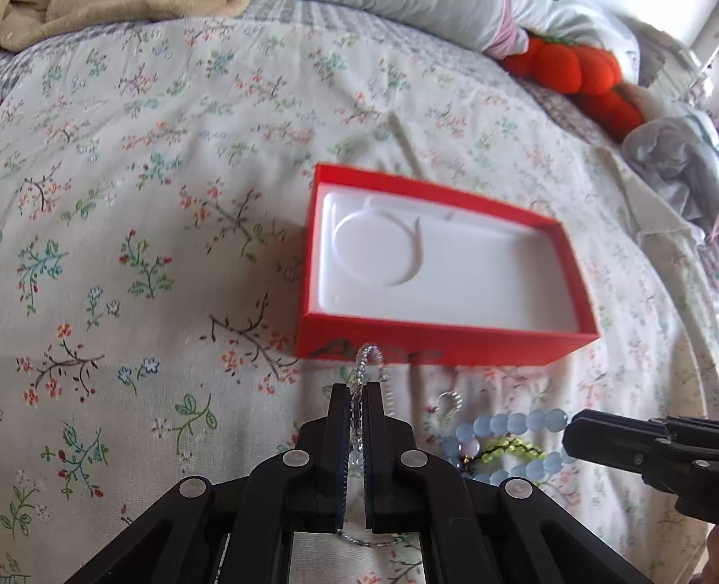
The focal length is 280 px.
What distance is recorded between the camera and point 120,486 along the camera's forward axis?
0.11 metres

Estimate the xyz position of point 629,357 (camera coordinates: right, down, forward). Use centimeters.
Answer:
(28.0, 5.7, 25.6)

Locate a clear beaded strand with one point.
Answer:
(367, 375)

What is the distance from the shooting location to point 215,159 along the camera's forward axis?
0.715 feet

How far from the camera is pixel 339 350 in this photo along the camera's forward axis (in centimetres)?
16.6

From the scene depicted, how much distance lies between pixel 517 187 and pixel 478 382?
0.794ft

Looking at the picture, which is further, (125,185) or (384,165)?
(384,165)

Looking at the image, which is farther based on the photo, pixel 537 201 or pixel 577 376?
pixel 537 201

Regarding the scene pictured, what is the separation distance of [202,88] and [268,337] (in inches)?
11.99

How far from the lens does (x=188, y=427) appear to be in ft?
0.45

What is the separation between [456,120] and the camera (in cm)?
36.3

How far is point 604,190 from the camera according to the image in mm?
426

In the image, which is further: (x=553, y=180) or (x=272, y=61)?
(x=553, y=180)

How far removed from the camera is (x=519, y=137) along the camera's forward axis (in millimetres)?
387

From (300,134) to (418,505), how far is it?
0.29 meters

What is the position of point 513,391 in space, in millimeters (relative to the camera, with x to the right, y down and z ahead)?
(102, 59, 197)

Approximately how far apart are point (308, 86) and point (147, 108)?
7.01 inches

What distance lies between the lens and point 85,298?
0.14 m

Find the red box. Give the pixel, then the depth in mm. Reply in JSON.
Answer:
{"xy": [440, 348], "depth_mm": 167}
